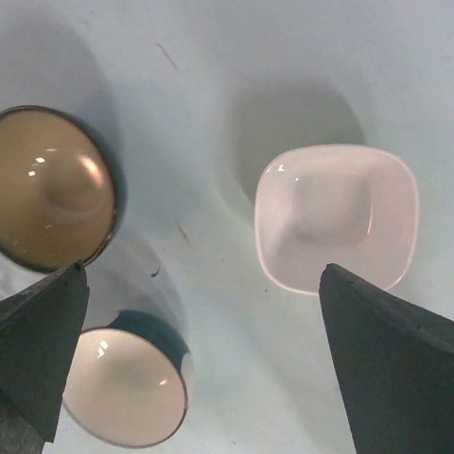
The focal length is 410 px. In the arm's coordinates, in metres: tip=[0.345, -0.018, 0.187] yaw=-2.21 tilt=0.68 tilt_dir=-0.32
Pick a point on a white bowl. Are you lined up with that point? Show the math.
White bowl: at (335, 217)
Going straight down, the gripper lands at: (254, 199)
Offset right in the picture ≈ 0.058 m
Offset up in the picture ≈ -0.018 m
Picture right, in the arm's axes = (cos(yaw), sin(yaw)) = (cos(-2.21), sin(-2.21)) = (-0.597, -0.803)
Picture up, in the arm's axes = (-sin(yaw), cos(yaw)) = (0.803, -0.597)
Move = offset right × picture right + offset up × picture up = 0.058 × (-0.597, -0.803) + (-0.018) × (0.803, -0.597) = (-0.049, -0.036) m
New position = tip + move = (0.345, -0.018) + (-0.049, -0.036) = (0.296, -0.054) m
Distance to move = √((-0.049)² + (-0.036)²) = 0.061 m
Lined up (within 0.02 m)? 0.061 ≥ 0.02, so no
